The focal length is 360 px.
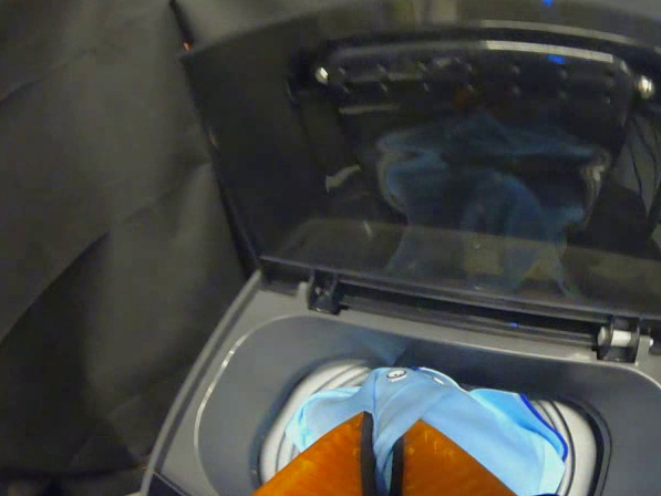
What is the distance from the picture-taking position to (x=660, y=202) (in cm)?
12.8

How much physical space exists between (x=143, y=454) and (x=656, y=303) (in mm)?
1052

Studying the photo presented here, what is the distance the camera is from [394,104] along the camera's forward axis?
160 mm

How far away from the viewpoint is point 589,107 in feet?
0.382

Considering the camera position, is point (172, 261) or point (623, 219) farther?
point (172, 261)

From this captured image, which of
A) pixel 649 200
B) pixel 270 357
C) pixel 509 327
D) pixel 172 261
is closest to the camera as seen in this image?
pixel 649 200

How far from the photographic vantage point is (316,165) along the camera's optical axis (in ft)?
0.694

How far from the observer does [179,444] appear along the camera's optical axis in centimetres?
22.8

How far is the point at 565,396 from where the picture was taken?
0.211m

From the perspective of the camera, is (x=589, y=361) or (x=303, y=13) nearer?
(x=303, y=13)

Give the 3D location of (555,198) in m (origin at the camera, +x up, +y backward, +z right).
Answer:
(0.031, -0.160, 0.114)

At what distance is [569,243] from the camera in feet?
0.569

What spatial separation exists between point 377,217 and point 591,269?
0.459ft

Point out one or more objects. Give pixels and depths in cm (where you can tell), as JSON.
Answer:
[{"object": "white drum", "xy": [580, 456], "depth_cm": 18.0}, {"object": "light blue shirt", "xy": [468, 433]}, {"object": "lid", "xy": [268, 150], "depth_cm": 21.7}]

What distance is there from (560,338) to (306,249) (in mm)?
196

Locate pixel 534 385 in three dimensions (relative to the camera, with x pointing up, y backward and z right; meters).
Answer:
(-0.116, -0.216, 0.145)

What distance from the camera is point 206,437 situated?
9.07 inches

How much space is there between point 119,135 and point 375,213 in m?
0.519
